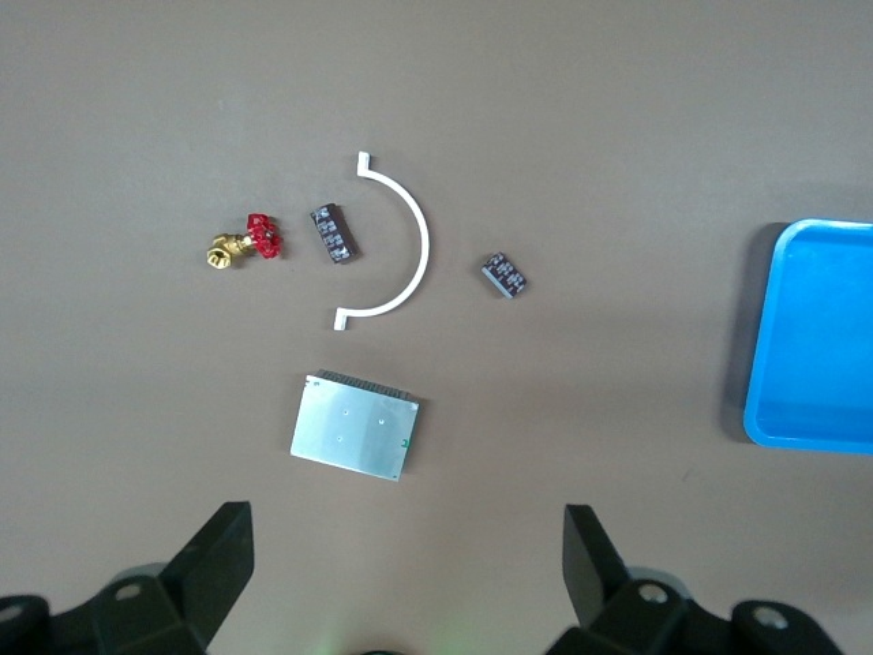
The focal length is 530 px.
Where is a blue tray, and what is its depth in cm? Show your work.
Location: (810, 388)
Endpoints: (808, 220), (808, 448)
Span in the image = 448 - 220 = 228 px
Actual span: about 26.2 cm
Depth = focal length * actual span / span in the image = 530 * 26.2 / 228 = 60.9 cm
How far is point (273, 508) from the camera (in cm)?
65.9
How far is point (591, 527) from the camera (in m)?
0.134
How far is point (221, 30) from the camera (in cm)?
56.6
